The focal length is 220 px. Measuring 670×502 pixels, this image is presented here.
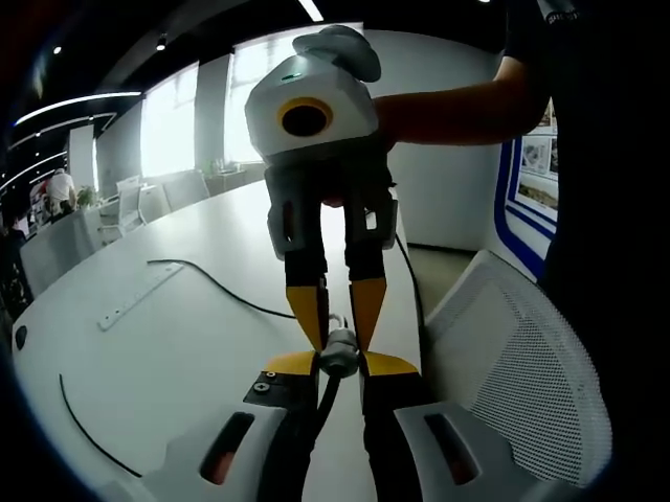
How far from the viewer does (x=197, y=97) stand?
7.514 ft

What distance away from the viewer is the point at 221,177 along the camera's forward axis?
2.221 metres

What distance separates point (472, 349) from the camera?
0.834 ft

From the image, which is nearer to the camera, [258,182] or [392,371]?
[392,371]

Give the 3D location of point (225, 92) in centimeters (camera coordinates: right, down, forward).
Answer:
(-158.4, -225.9, 219.9)

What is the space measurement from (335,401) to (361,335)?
167 mm

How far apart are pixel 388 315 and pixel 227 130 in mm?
3231

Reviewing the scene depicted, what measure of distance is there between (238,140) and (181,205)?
155.1 cm

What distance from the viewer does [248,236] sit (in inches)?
26.74

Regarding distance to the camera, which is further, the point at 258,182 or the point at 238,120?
the point at 238,120

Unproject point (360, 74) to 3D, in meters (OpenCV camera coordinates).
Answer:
(0.013, -0.104, 0.097)

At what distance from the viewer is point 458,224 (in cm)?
220.6

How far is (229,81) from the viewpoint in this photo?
2.131 meters

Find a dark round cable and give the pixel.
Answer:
(328,396)

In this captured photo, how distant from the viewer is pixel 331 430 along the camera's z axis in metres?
0.193

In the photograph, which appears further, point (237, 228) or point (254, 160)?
point (254, 160)

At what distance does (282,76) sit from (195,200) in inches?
79.23

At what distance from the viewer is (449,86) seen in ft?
5.081
